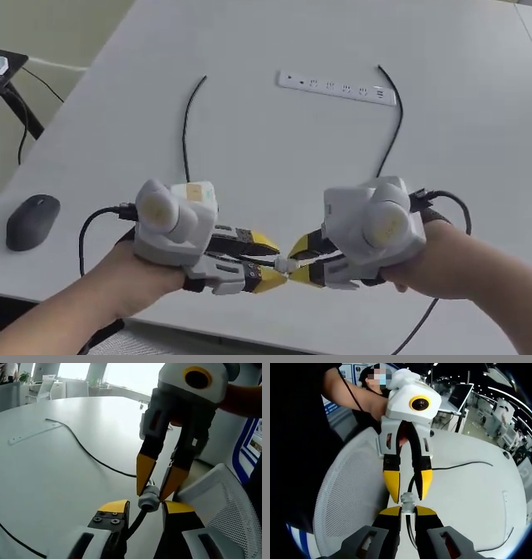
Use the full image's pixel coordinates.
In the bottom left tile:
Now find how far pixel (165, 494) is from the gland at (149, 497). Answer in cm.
roughly 2 centimetres
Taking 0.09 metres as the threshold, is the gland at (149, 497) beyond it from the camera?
yep
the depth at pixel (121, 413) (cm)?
Somewhere near 95 centimetres.
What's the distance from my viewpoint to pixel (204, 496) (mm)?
Around 264 millimetres.
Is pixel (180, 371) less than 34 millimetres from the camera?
nope
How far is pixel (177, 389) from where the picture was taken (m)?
About 0.11 metres from the camera.
